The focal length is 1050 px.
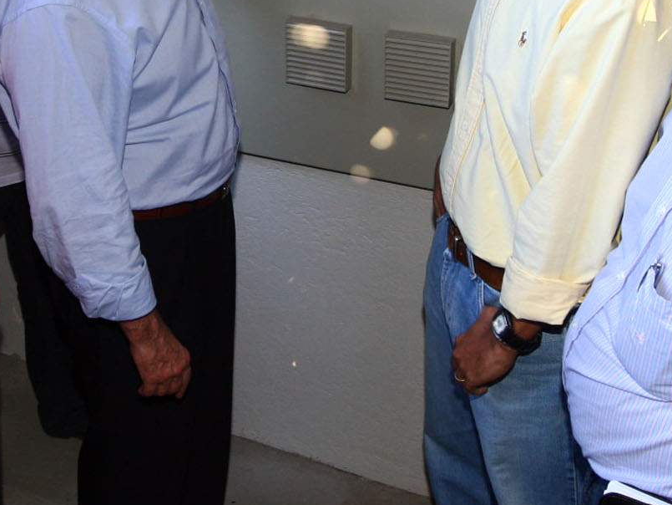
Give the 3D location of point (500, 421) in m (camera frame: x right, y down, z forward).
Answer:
(0.27, 0.28, 1.86)

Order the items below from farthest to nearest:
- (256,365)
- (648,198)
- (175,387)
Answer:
(256,365) → (175,387) → (648,198)

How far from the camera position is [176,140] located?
1918mm

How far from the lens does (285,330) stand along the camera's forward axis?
2763 mm

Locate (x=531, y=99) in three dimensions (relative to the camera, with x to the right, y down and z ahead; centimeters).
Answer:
(29, -24, 161)

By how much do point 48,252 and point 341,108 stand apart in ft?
2.68

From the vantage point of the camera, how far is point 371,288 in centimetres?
258

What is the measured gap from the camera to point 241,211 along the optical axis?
266 cm

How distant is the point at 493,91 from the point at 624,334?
0.48 m

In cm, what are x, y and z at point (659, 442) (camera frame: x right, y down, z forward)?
(40, 23, 140)

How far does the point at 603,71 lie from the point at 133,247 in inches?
32.3

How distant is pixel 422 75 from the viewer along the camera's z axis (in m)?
2.22

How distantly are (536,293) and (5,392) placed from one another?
2.03 m

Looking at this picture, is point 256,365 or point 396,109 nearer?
point 396,109

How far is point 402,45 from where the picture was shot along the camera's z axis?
7.26 ft

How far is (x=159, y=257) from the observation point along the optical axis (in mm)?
2002

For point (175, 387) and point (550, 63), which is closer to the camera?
point (550, 63)

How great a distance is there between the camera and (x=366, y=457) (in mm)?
2822

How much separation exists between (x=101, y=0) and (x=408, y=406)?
54.4 inches

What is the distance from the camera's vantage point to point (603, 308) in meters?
1.49

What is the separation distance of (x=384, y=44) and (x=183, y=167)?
22.2 inches

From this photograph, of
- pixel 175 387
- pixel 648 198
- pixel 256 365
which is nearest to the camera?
pixel 648 198

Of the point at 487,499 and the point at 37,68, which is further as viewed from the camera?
the point at 487,499
